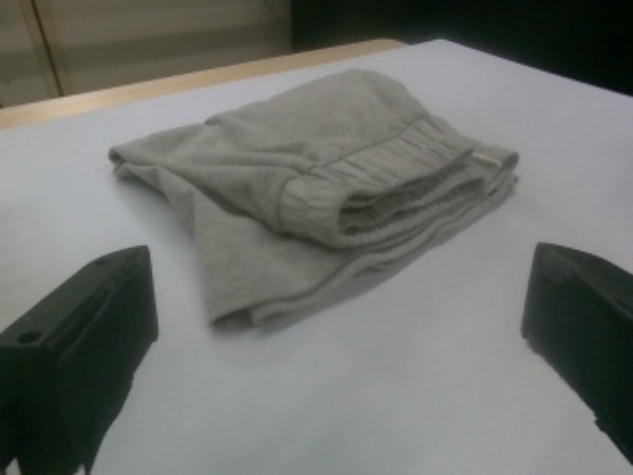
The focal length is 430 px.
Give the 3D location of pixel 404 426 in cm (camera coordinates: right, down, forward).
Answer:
(3.4, 7.3, 16.7)

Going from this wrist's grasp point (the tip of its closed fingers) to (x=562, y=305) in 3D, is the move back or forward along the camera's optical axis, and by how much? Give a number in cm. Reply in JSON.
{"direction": "back", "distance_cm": 3.0}

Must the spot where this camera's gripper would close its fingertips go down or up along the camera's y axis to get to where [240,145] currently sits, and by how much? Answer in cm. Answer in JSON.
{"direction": "up", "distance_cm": 6.8}

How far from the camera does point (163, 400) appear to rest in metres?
0.165

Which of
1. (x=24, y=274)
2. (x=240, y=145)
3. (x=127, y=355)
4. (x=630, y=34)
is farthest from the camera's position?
(x=630, y=34)

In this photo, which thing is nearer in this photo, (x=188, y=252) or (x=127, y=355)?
(x=127, y=355)

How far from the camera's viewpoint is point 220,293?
0.642 ft

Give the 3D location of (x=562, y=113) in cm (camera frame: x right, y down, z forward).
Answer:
(24.2, -12.2, 43.1)

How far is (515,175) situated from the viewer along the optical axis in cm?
30.8

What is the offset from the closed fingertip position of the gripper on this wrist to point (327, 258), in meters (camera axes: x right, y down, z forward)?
(0.000, 0.004, 0.107)

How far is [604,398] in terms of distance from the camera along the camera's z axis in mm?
74

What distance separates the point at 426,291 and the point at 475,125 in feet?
0.758

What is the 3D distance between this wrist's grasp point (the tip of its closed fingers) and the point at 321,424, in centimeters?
8.3

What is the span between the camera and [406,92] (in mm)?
315

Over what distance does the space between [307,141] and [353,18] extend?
133.8 centimetres

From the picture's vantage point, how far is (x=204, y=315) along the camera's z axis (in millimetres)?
200

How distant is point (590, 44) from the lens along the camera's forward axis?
3.125 feet

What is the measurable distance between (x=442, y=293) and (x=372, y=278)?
0.036m

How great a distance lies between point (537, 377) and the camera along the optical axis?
0.626ft

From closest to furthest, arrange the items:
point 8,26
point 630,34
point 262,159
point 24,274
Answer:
point 24,274, point 262,159, point 630,34, point 8,26

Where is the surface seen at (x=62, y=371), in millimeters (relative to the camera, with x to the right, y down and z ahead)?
(-36, 19, 59)

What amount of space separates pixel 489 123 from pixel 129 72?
137.5 cm

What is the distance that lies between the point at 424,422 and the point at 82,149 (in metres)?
0.292

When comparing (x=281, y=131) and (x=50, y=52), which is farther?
(x=50, y=52)

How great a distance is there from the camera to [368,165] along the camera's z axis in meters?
0.245

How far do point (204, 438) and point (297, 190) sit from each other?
0.122 metres

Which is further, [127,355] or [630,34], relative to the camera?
[630,34]
